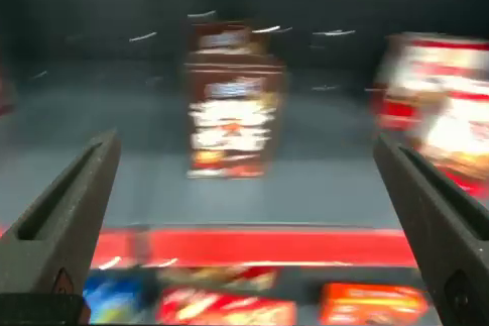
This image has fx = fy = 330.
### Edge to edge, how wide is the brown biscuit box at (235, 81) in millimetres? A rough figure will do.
About 85 mm

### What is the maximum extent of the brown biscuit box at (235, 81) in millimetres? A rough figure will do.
About 129 mm

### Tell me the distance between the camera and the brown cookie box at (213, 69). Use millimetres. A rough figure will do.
About 297 mm

